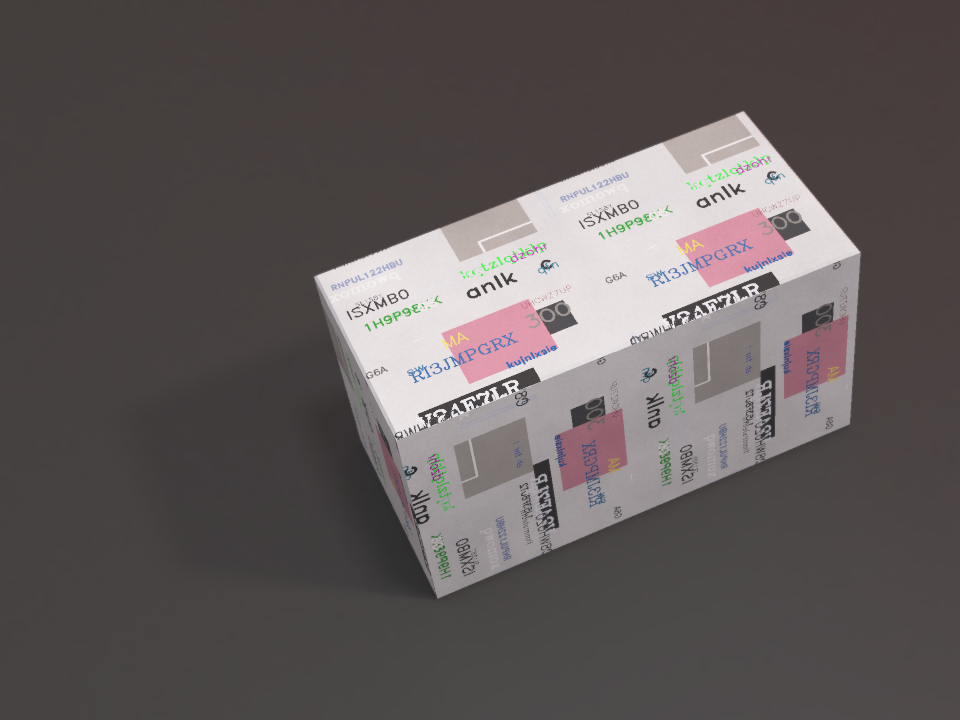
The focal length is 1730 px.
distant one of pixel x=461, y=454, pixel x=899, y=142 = Pixel x=899, y=142.
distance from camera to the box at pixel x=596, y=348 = 43 centimeters.
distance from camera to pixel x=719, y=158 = 47 centimeters.
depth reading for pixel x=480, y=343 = 44 centimeters.
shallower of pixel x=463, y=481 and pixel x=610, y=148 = Pixel x=463, y=481.
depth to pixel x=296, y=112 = 62 centimeters.
